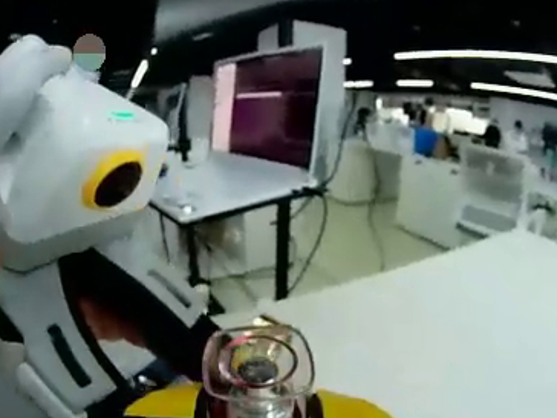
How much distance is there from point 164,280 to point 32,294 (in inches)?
2.75

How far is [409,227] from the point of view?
108.18 inches

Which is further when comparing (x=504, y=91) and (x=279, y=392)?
(x=504, y=91)

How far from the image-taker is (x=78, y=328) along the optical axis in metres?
0.101

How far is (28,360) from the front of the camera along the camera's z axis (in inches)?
3.08

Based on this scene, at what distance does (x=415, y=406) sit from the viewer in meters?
0.251

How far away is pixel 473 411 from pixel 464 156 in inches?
72.96

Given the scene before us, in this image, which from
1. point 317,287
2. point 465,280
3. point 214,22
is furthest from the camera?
point 317,287

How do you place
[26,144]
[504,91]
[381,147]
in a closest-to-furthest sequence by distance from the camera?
[26,144]
[381,147]
[504,91]

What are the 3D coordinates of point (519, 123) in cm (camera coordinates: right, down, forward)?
(325.3, -124.8, 340.0)

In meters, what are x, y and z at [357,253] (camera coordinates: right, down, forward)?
(0.608, 0.334, 2.431)

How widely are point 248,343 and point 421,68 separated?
501.5cm

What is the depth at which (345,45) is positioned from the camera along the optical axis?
13.855ft

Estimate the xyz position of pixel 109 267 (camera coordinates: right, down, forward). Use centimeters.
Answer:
(-7.8, 2.6, 13.4)

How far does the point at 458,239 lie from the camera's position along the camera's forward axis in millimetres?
2324

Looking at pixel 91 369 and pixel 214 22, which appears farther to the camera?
pixel 214 22

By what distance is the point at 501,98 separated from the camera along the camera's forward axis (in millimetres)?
3617

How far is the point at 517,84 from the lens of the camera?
11.223ft

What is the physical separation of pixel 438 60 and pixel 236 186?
15.465 ft

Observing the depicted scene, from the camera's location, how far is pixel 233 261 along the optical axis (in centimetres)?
206.3

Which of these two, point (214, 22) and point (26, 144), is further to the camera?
point (214, 22)

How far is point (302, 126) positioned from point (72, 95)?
0.480m
